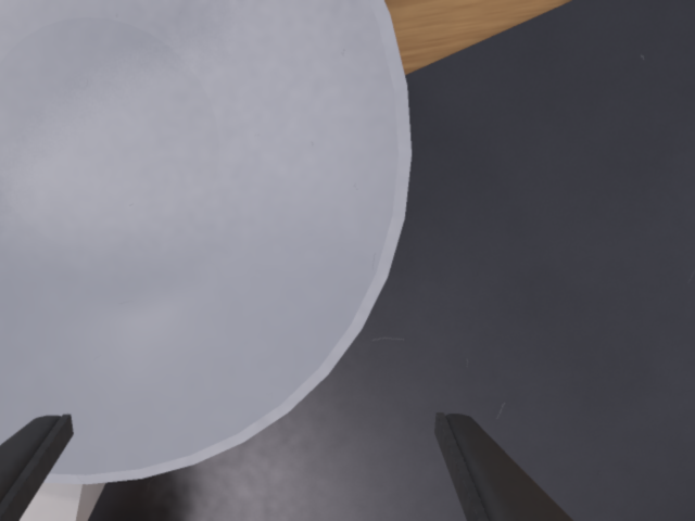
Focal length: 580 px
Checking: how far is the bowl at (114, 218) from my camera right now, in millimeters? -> 182 mm from the camera.
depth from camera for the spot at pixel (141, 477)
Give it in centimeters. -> Close to 15.6 cm.
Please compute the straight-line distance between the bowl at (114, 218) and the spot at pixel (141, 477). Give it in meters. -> I get 0.080 m.
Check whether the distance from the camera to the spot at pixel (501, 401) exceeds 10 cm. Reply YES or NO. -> YES
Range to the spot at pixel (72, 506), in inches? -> Close to 6.6 in.
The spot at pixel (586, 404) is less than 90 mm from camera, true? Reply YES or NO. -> NO
